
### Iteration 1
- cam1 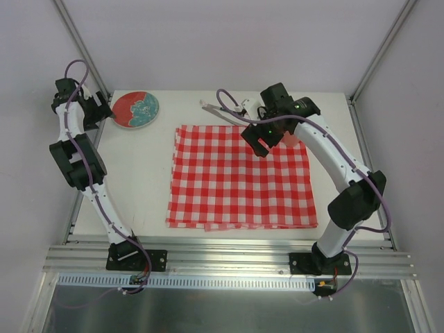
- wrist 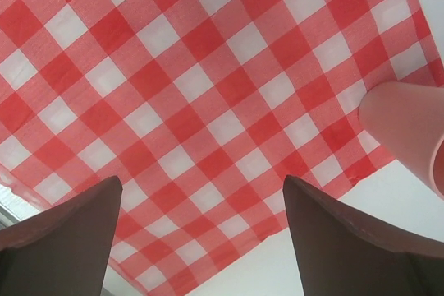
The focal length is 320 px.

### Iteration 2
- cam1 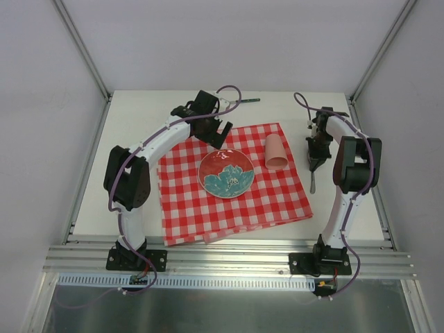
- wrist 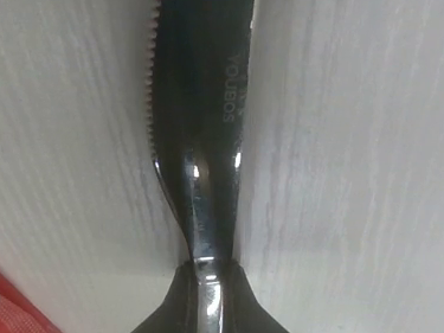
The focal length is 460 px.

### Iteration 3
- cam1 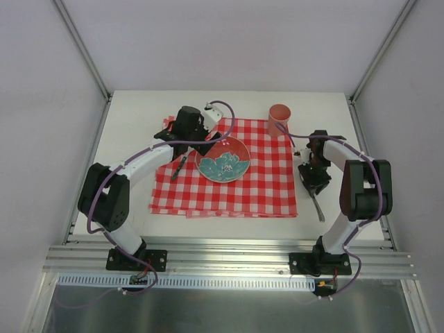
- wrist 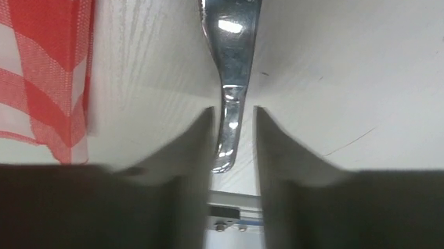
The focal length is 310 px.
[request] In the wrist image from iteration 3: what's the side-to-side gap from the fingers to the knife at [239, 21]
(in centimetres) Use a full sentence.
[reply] The lateral shift required before the jaws line up with the knife at [239, 21] is 0.3 cm right.
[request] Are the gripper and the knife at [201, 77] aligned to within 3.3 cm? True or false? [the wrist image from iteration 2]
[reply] false
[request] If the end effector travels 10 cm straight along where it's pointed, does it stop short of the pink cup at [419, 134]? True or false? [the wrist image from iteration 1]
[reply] false
